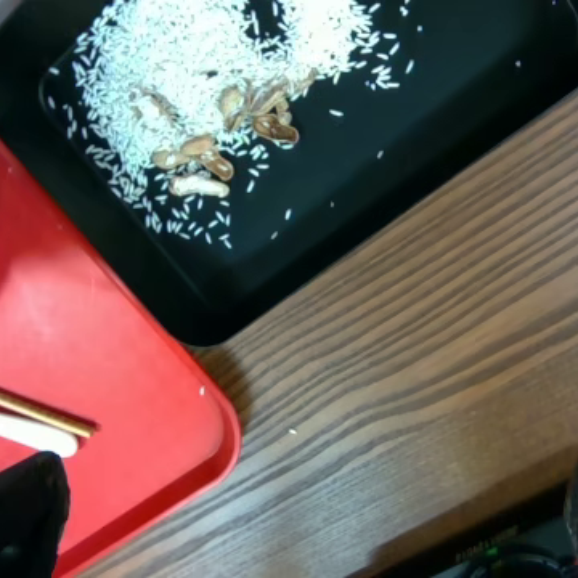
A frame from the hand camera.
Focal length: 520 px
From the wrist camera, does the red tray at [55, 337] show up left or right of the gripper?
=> It's left for the red tray at [55, 337].
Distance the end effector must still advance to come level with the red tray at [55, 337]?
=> Around 22.0 centimeters forward.
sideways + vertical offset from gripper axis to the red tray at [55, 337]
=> You'd move 17.1 centimeters left and 9.8 centimeters down.
